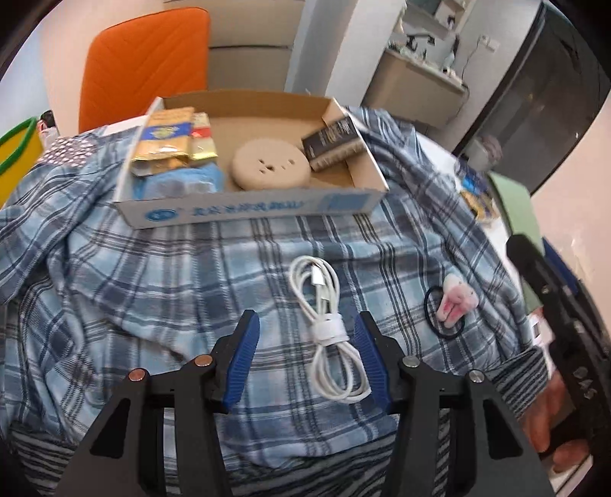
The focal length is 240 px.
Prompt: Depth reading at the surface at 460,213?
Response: About 9.3in

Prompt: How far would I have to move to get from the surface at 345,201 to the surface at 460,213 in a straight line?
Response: About 6.1in

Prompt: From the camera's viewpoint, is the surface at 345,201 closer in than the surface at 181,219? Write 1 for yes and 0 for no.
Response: 0

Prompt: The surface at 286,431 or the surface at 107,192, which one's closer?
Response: The surface at 286,431

